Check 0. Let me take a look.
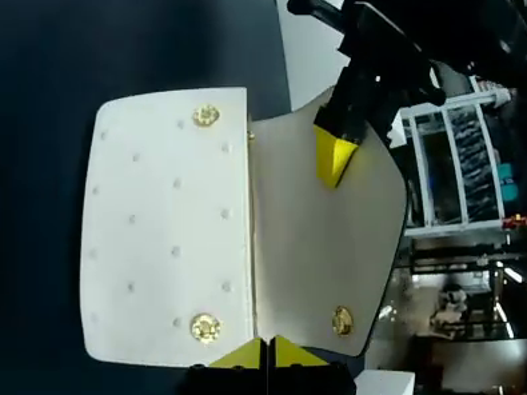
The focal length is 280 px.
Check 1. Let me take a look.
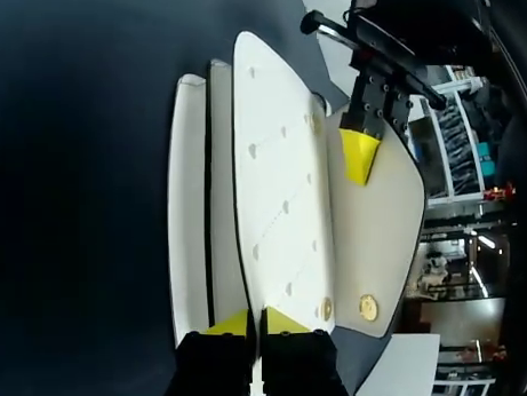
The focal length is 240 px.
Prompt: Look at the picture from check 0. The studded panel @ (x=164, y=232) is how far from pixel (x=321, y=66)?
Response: The straight-line distance between pixel (x=321, y=66) and the studded panel @ (x=164, y=232) is 413 millimetres.

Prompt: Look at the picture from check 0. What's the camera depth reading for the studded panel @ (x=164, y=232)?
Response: Judging by eye, the studded panel @ (x=164, y=232) is 188 millimetres from the camera.

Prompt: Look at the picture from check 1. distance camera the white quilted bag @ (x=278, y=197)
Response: The depth of the white quilted bag @ (x=278, y=197) is 132 millimetres.

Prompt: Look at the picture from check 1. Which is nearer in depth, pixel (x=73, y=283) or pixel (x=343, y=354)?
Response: Of pixel (x=343, y=354) and pixel (x=73, y=283), the one nearer the lens is pixel (x=73, y=283).

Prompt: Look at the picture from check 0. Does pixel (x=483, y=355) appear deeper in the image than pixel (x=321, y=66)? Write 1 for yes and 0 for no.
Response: 1

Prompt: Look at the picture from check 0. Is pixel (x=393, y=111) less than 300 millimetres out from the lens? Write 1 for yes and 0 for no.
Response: 1

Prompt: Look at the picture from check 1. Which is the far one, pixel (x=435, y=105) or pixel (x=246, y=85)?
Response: Depth comparison of pixel (x=435, y=105) and pixel (x=246, y=85): the farther is pixel (x=435, y=105).

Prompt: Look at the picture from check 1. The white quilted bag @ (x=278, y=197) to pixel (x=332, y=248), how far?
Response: The actual distance between the white quilted bag @ (x=278, y=197) and pixel (x=332, y=248) is close to 78 millimetres.

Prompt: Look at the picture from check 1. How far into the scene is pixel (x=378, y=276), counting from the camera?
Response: Seen from the camera, pixel (x=378, y=276) lies at a depth of 150 millimetres.

